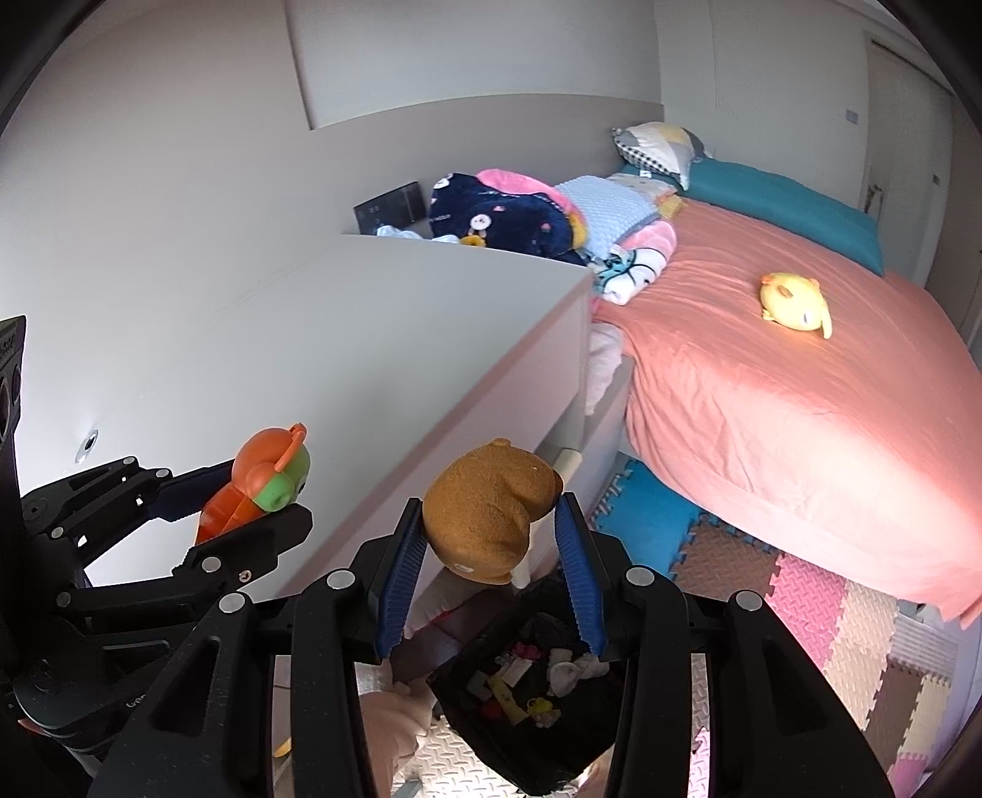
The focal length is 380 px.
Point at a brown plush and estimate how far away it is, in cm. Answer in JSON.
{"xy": [482, 505], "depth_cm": 10.4}
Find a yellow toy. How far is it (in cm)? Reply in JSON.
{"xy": [792, 300], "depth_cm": 65.8}
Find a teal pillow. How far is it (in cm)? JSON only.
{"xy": [779, 201], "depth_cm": 112.2}
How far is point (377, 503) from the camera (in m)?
0.231
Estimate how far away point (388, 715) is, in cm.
49.1
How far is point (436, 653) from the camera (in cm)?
75.0
